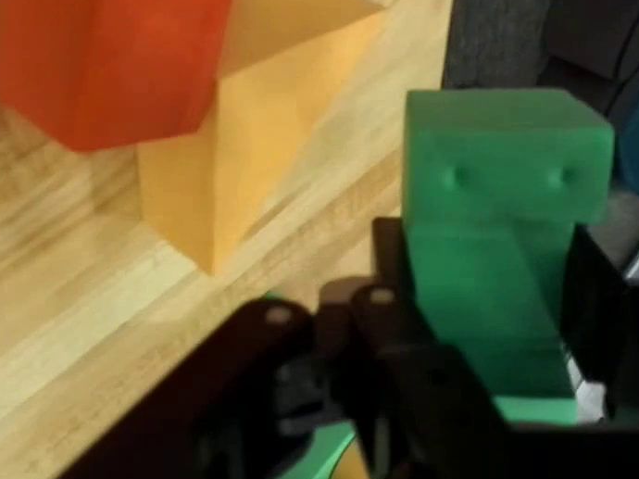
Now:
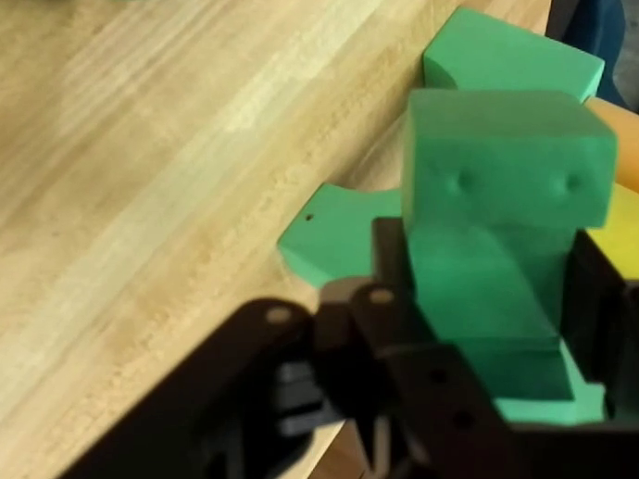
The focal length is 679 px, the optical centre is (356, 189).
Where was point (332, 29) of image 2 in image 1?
[57, 346]
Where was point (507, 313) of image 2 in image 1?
moved
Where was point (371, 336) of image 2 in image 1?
on the gripper
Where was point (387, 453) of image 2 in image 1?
on the gripper
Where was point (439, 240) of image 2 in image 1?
moved
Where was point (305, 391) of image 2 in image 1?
on the gripper
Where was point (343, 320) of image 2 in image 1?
on the gripper
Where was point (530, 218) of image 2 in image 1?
moved
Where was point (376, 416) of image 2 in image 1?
on the gripper
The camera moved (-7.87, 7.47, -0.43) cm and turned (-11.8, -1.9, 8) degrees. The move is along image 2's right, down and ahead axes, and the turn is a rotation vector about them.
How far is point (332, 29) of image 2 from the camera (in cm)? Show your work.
In image 1: (57, 346)
Lens distortion: small
Without the rotation = (57, 346) rotated by (11.8, 1.9, -8) degrees = (106, 239)
Shift in x = 106 - 332 = -226 px
Pixels from centre = 106 - 356 = -250 px
Depth = (focal length × move right - pixels from centre × move ahead) / shift = (679 × (-7.87) - (-250) × (-0.43)) / (-226) = (-5343.73 - 107.5) / (-226) = -5451.23 / (-226) = 24.1 cm
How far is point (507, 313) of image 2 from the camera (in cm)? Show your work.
In image 1: it moved, so can't triangulate
Depth ≈ 15.3 cm
